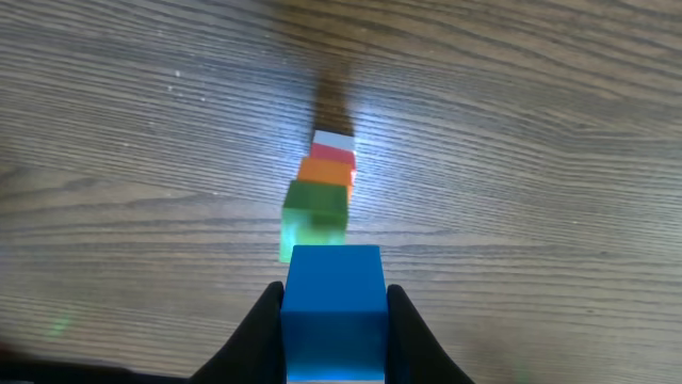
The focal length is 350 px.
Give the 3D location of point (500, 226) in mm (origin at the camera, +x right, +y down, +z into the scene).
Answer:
(120, 23, 259)

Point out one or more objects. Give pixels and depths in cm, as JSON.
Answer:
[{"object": "blue cube", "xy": [333, 304], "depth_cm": 8.5}]

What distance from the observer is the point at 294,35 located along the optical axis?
0.201m

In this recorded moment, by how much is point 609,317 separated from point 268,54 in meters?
0.347

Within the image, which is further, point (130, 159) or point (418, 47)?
point (130, 159)

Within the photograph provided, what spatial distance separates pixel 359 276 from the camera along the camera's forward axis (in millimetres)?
95

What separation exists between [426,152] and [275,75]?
0.356ft

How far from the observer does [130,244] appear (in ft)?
0.867

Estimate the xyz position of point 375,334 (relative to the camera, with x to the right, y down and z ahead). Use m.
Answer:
(0.009, 0.034, 0.084)

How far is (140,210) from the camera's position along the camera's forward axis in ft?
0.824

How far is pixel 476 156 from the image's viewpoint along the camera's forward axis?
234 millimetres

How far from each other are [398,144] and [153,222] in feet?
0.605

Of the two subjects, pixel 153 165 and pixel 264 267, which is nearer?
pixel 153 165

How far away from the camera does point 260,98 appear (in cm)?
21.6

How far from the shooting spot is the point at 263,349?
6.8 centimetres

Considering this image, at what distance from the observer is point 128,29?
19.9 centimetres

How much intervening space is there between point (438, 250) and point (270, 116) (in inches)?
6.22
